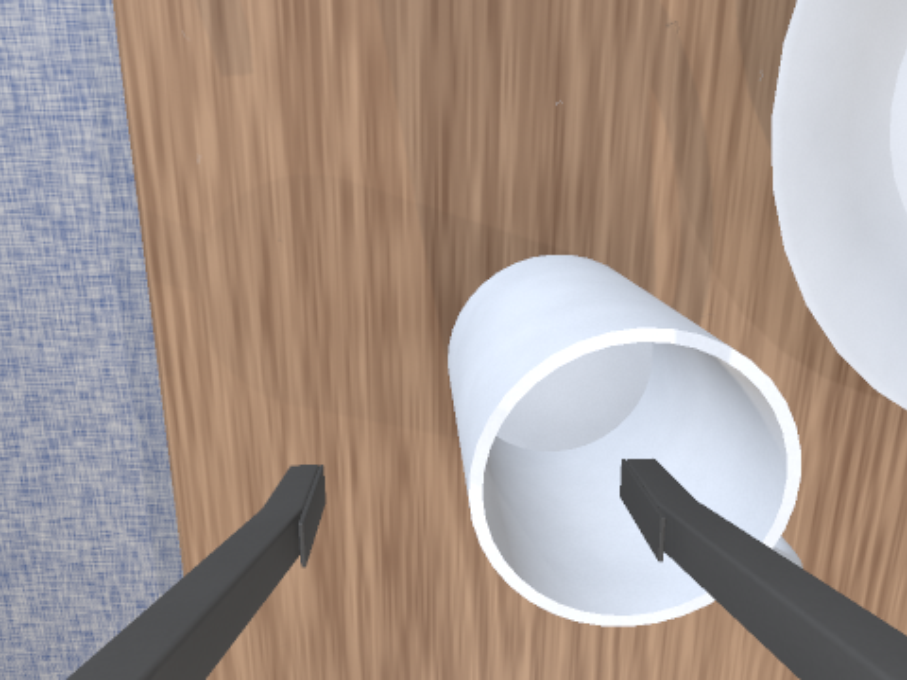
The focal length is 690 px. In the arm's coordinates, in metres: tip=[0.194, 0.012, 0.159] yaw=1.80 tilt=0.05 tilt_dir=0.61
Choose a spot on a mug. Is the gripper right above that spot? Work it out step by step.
Mug: pixel (599, 424)
Spot straight below the gripper: (456, 393)
Error right in the picture: about 0.050 m
Error up in the picture: about -0.012 m
Picture right, in the arm's axes = (cos(yaw), sin(yaw)) = (cos(1.80), sin(1.80)) = (-0.227, 0.974)
Picture up, in the arm's axes = (-sin(yaw), cos(yaw)) = (-0.974, -0.227)
Move = error right * picture right + error up * picture up = 0.050 * (-0.227, 0.974) + (-0.012) * (-0.974, -0.227) = (0.000, 0.051) m
Target = tip + move = (0.194, 0.012) + (0.000, 0.051) = (0.194, 0.063) m
Length of the move = sqrt(0.000^2 + 0.051^2) = 0.051 m
Lined up (within 0.02 m)? 0.051 >= 0.02, so no
